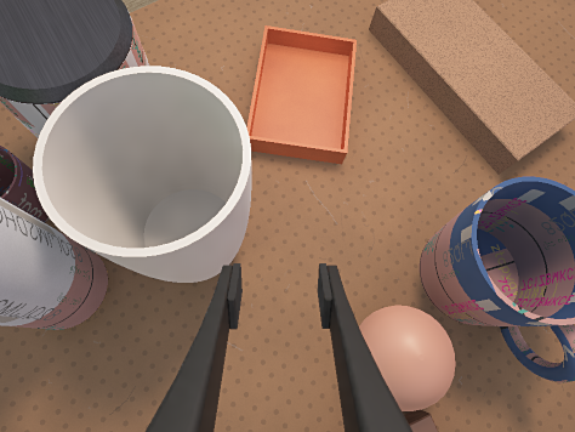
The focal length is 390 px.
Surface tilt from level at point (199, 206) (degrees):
0
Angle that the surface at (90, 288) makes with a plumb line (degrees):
0
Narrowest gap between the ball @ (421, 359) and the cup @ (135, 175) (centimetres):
8.3
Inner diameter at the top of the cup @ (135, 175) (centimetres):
7.7
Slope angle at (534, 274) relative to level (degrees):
86
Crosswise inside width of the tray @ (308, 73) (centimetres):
6.7
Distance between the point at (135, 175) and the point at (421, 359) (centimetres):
18.6
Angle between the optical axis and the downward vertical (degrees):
19
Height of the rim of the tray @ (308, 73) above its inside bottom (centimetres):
1.5
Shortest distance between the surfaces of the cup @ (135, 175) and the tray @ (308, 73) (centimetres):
3.7
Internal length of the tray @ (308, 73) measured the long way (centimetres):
9.4
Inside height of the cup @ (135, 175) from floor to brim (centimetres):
11.0
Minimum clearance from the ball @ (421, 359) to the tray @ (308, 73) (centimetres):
10.8
